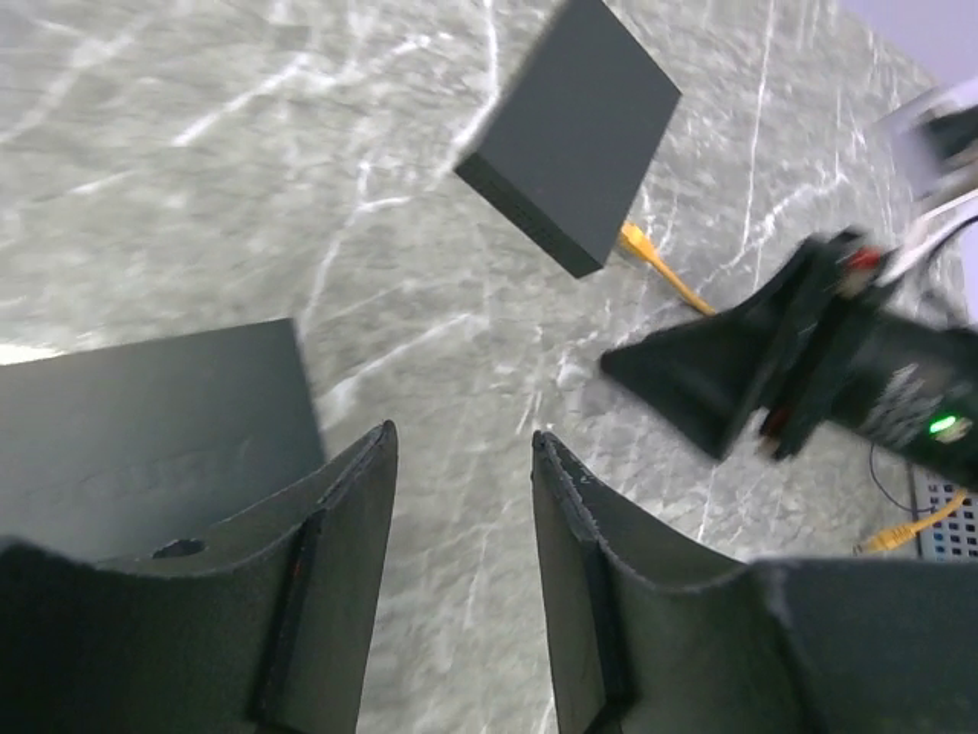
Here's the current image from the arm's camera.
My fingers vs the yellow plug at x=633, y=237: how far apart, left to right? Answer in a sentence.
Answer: With respect to the gripper tips, the lateral displacement of the yellow plug at x=633, y=237 is 9.4 centimeters to the right.
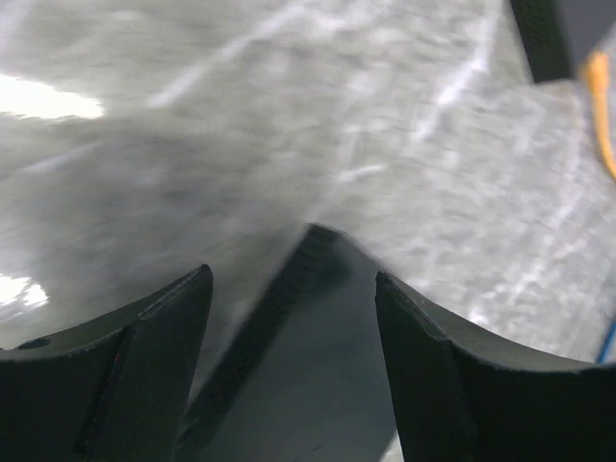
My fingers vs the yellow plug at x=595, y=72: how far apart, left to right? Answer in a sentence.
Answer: With respect to the gripper tips, the lateral displacement of the yellow plug at x=595, y=72 is 18.9 centimeters to the right.
